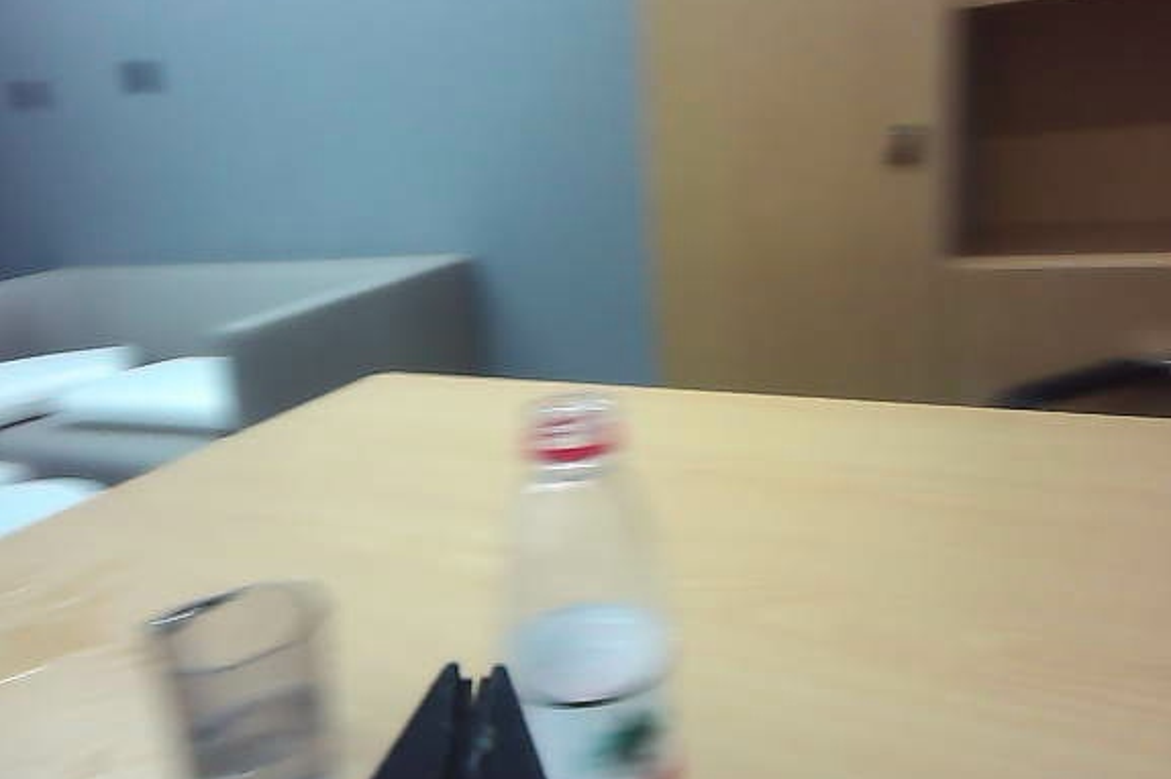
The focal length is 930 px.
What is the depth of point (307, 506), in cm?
87.3
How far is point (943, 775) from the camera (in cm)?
45.0
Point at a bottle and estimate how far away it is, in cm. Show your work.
Location: (586, 647)
Endpoints: (508, 615), (664, 615)
Size in pixels = 664 − 508 = 156 px
Real size ≈ 5.8 cm
Depth = focal length × real size ÷ size in pixels = 930 × 5.8 ÷ 156 = 34.6 cm
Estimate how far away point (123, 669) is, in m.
0.626
